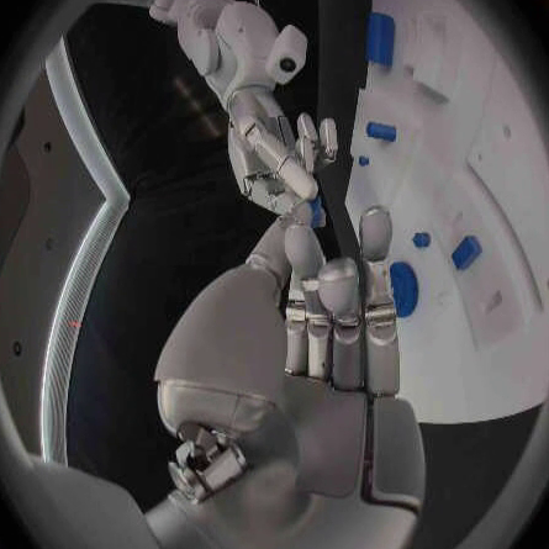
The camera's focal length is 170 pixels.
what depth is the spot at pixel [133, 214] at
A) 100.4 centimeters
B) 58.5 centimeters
A

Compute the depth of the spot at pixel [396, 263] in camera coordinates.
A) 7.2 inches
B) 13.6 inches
A

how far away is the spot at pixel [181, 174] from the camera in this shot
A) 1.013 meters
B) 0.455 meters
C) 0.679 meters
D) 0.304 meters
A

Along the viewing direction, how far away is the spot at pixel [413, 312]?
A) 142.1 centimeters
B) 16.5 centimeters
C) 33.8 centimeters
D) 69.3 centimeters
B

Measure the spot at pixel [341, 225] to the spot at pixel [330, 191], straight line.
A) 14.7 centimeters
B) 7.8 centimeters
A

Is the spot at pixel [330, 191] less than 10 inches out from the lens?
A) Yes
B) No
B

